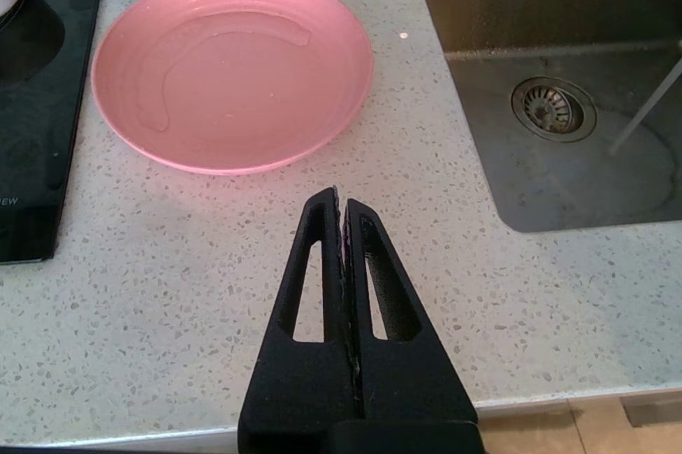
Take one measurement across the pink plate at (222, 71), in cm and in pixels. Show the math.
True span ~ 20.5 cm
Endpoints: (92, 71), (372, 71)
Span in pixels = 372 - 92 = 280 px
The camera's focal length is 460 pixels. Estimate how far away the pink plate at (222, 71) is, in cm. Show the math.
Depth = focal length * true span / span in pixels = 460 * 20.5 / 280 = 33.7 cm
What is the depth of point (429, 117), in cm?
34.3
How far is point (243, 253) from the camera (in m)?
0.29
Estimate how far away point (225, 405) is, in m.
0.25
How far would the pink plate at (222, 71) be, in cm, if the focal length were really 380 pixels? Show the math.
Depth = focal length * true span / span in pixels = 380 * 20.5 / 280 = 27.8 cm
